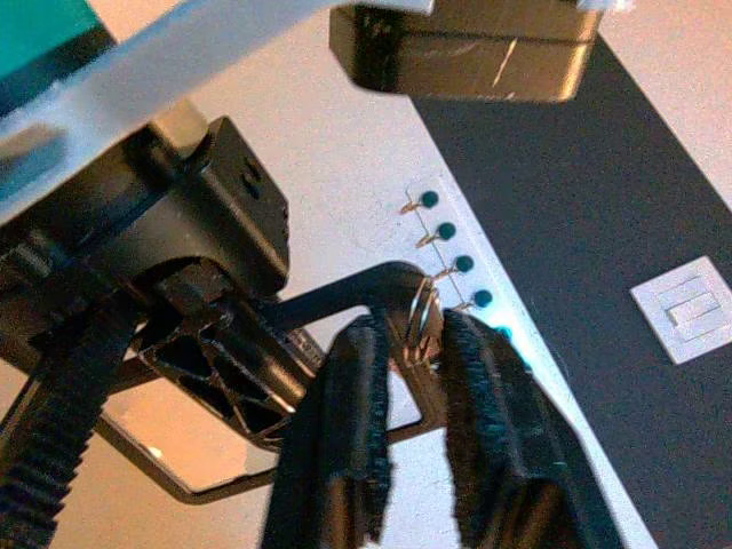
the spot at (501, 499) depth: 6.8cm
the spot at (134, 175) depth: 9.1cm
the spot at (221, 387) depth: 11.6cm
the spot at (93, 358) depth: 9.4cm
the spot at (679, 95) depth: 51.9cm
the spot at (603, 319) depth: 47.4cm
